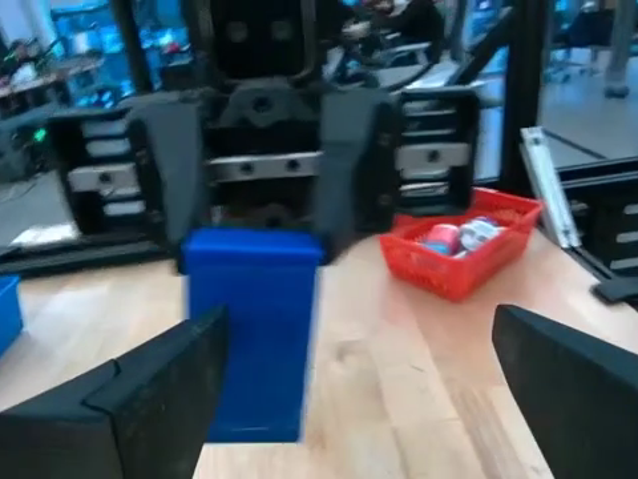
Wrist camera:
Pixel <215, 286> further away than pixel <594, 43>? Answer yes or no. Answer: No
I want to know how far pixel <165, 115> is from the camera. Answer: ~6.3 in
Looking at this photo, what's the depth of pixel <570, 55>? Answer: ~166.9 in
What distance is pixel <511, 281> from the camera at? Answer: ~16.6 in
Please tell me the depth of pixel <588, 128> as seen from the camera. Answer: ~121.3 in
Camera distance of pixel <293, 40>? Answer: ~7.3 in
